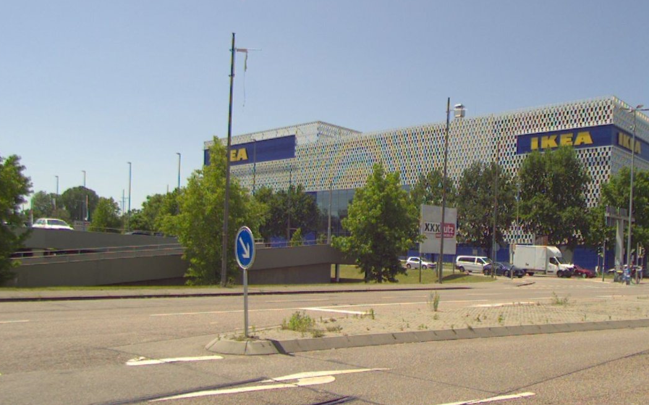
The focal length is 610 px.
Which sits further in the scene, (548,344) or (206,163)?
(206,163)

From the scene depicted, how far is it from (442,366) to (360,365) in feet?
3.75

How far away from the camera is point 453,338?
10754 millimetres

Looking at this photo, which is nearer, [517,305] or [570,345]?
[570,345]

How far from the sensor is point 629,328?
12.7m

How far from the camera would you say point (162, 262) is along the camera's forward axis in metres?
34.2

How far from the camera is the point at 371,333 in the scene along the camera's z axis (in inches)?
415

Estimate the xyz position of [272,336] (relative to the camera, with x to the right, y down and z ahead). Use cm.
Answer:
(-83, 206, 959)

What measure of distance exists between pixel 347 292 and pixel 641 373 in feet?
54.3

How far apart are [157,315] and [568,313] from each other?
9374mm

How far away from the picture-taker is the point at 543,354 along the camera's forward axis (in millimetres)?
9155

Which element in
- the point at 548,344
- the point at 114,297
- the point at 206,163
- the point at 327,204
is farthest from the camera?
the point at 327,204

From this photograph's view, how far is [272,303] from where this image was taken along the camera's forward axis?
17530 millimetres

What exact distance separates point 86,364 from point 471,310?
28.4 feet

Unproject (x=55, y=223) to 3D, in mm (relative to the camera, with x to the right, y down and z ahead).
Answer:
(-17767, 1414, 41223)

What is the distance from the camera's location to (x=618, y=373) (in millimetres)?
7707

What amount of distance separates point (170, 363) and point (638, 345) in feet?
25.7

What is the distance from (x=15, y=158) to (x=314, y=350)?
22.4 m

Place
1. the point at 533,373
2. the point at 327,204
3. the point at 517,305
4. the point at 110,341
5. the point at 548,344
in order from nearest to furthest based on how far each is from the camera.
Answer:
the point at 533,373 < the point at 110,341 < the point at 548,344 < the point at 517,305 < the point at 327,204

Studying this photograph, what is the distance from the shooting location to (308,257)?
1648 inches

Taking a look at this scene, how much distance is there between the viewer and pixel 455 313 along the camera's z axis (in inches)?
516

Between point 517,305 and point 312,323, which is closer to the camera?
point 312,323

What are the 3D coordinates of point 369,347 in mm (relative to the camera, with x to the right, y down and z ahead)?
(717, 2206, 9440)
